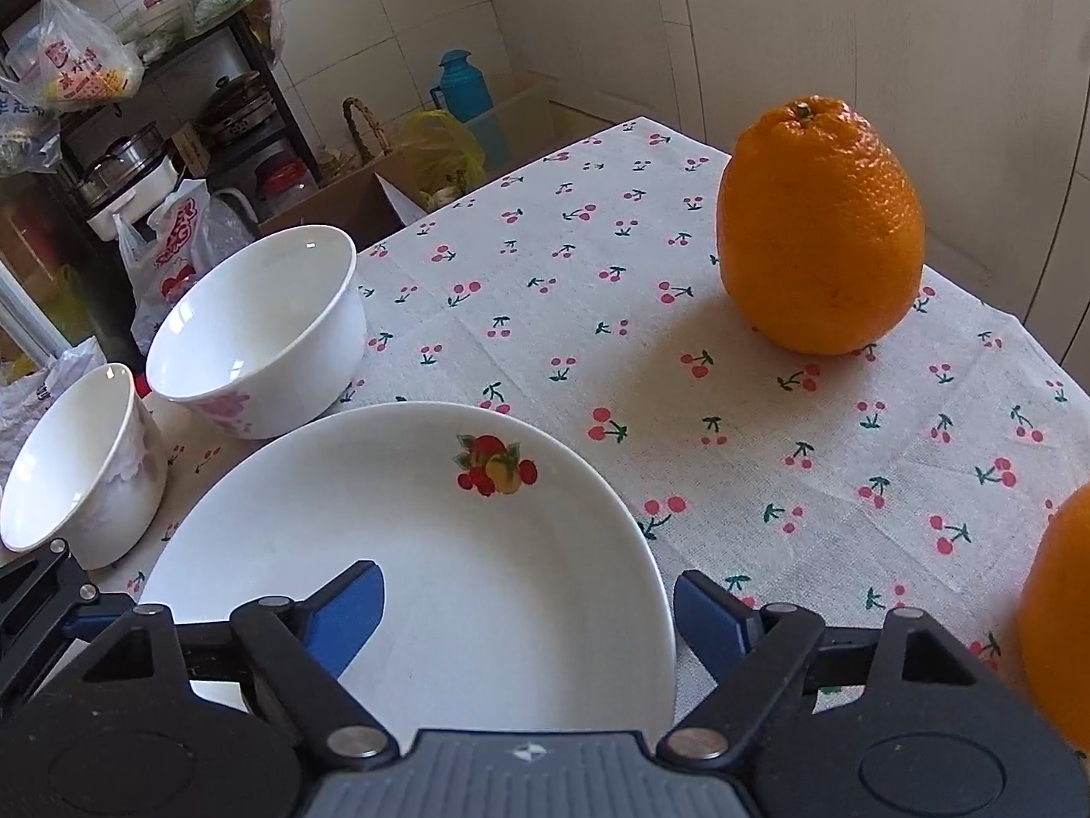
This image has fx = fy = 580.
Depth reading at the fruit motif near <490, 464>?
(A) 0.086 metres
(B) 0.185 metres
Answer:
B
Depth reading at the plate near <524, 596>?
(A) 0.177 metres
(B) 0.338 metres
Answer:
A
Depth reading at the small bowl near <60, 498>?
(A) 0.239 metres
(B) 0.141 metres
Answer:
A
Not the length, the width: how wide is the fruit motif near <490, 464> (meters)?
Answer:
0.018 metres
